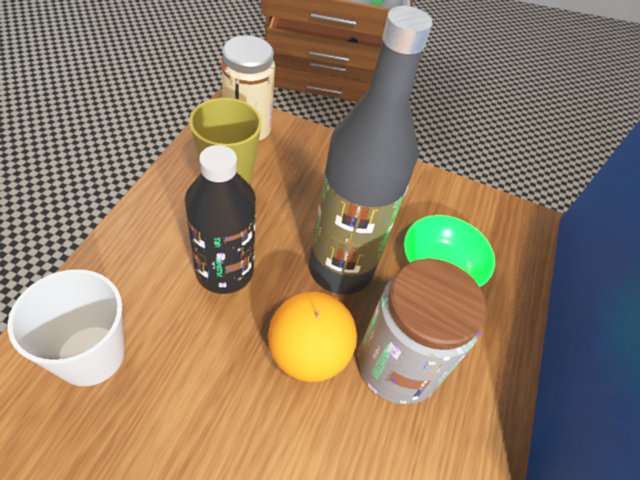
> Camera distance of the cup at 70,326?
It's about 48.0 centimeters away.
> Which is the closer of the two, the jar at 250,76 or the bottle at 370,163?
That's the bottle.
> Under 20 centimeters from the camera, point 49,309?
no
